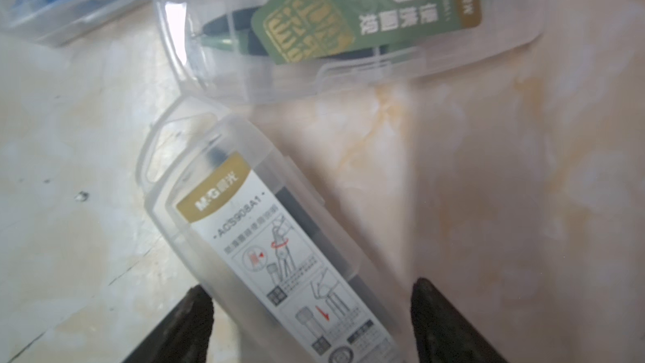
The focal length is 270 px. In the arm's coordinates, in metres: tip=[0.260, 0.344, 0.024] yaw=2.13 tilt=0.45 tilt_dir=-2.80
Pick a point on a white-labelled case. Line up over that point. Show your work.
White-labelled case: at (269, 246)
Where the gripper would land: (314, 300)
Error right in the picture: about -0.015 m
Error up in the picture: about 0.023 m
Picture right, in the arm's axes = (cos(yaw), sin(yaw)) = (cos(2.13), sin(2.13)) = (-0.531, 0.848)
Picture up, in the arm's axes = (-sin(yaw), cos(yaw)) = (-0.848, -0.531)
Move = error right * picture right + error up * picture up = -0.015 * (-0.531, 0.848) + 0.023 * (-0.848, -0.531) = (-0.012, -0.025) m
New position = tip + move = (0.260, 0.344) + (-0.012, -0.025) = (0.248, 0.319) m
Distance to move = sqrt((-0.012)^2 + (-0.025)^2) = 0.028 m
Already lined up (within 0.02 m)? 0.028 >= 0.02, so no
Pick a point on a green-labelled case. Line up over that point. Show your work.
Green-labelled case: at (353, 13)
Where the gripper would land: (314, 300)
Error right in the picture: about 0.011 m
Error up in the picture: about 0.090 m
Picture right, in the arm's axes = (cos(yaw), sin(yaw)) = (cos(2.13), sin(2.13)) = (-0.531, 0.848)
Picture up, in the arm's axes = (-sin(yaw), cos(yaw)) = (-0.848, -0.531)
Move = error right * picture right + error up * picture up = 0.011 * (-0.531, 0.848) + 0.090 * (-0.848, -0.531) = (-0.082, -0.038) m
New position = tip + move = (0.260, 0.344) + (-0.082, -0.038) = (0.178, 0.306) m
Distance to move = sqrt((-0.082)^2 + (-0.038)^2) = 0.090 m
Already lined up (within 0.02 m)? 0.090 >= 0.02, so no
